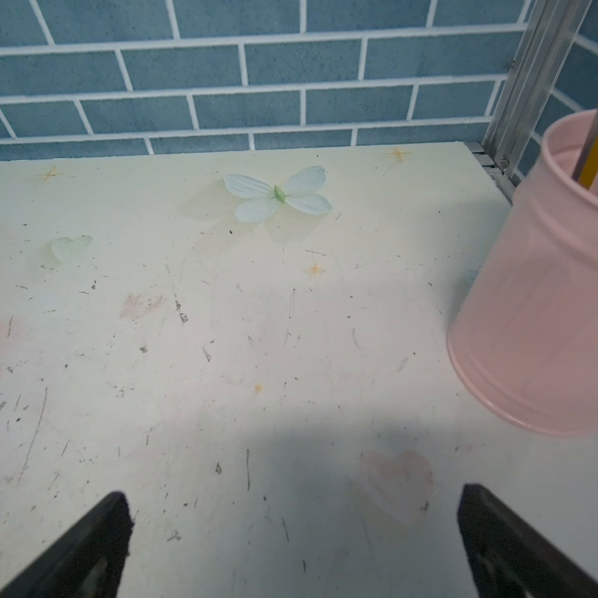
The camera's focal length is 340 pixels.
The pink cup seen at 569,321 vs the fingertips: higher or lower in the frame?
Higher
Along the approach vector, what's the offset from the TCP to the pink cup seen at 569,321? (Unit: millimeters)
56 millimeters
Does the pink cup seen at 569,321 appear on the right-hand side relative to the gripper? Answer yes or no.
Yes
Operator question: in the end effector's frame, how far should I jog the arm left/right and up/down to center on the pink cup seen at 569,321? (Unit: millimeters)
111 millimeters right, 25 millimeters up
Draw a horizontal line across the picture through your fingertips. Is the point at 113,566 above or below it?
Below
